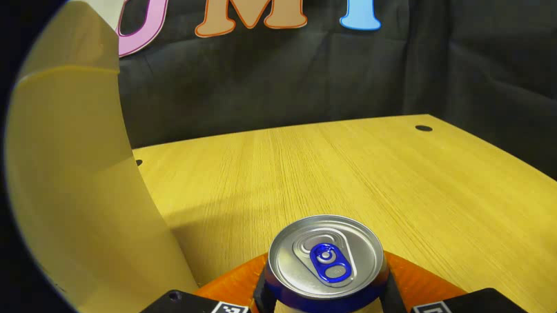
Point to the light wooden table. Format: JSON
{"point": [371, 182]}

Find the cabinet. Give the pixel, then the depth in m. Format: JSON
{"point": null, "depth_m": null}

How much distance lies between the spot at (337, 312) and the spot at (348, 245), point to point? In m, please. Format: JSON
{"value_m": 0.044}

